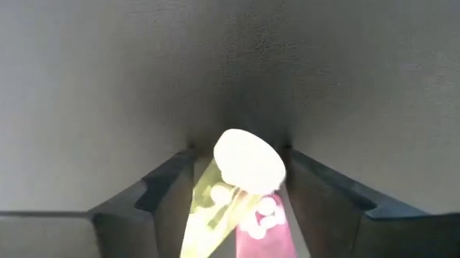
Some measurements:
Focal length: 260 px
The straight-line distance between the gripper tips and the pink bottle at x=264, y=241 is 3 cm.
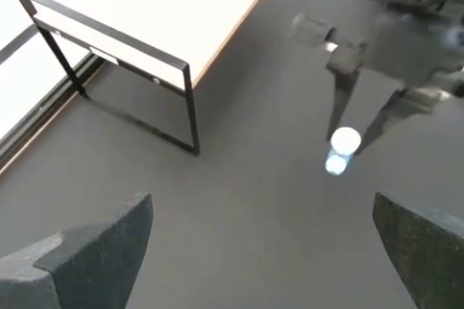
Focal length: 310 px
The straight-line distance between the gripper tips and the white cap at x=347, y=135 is 22 cm.
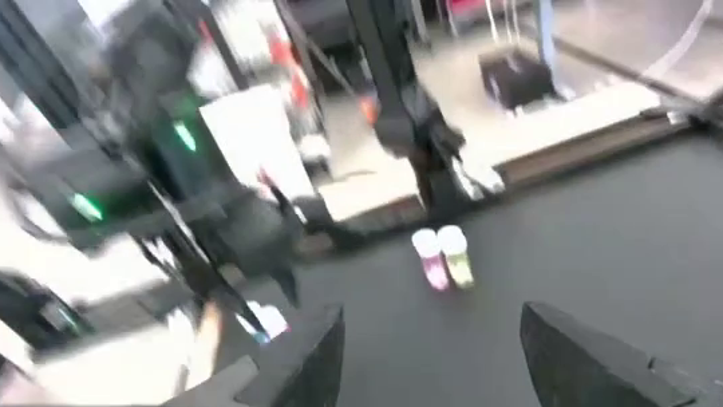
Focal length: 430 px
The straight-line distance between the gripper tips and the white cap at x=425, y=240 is 37 cm.
